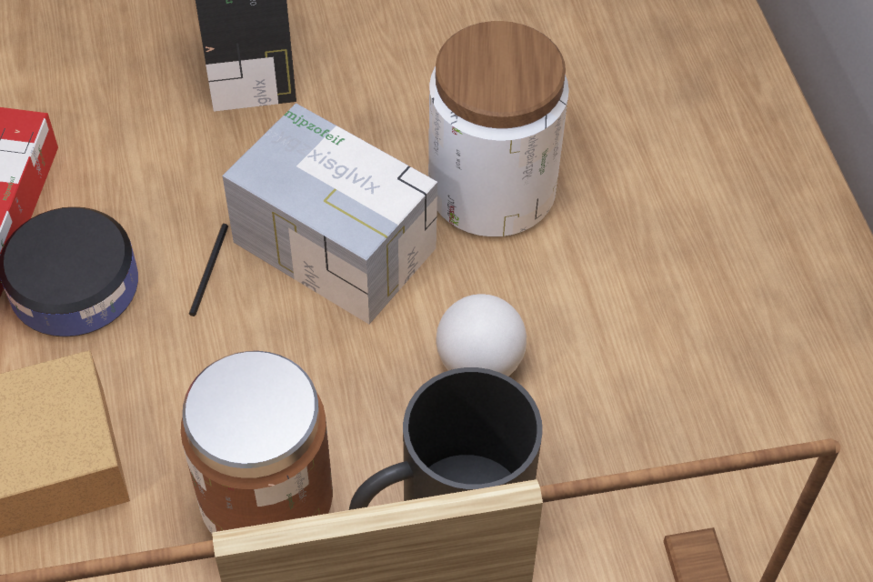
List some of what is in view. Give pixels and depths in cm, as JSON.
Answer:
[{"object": "ball", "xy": [481, 335], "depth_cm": 90.0}, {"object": "can", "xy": [69, 271], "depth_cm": 94.6}]

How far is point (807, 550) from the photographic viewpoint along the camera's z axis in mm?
880

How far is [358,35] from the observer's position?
1115 millimetres

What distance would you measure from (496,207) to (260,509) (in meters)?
0.272

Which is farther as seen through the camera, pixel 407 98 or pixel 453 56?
pixel 407 98

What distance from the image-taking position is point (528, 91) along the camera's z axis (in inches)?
36.08

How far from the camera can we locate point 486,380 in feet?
2.739

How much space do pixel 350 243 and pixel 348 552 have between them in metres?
0.335

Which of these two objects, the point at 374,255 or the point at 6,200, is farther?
the point at 6,200

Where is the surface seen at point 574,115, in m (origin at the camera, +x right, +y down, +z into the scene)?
(0.100, -0.127, 1.073)

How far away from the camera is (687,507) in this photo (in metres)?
0.895

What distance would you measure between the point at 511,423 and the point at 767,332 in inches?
8.29

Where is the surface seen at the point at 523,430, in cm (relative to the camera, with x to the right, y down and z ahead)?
(5.0, 8.0, 84.8)

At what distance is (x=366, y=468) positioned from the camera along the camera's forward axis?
0.907 metres

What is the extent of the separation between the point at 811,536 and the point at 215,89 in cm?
50.6

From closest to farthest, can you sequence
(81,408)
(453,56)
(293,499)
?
1. (293,499)
2. (81,408)
3. (453,56)

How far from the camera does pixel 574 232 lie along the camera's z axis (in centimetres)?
101.2

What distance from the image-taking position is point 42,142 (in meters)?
1.014
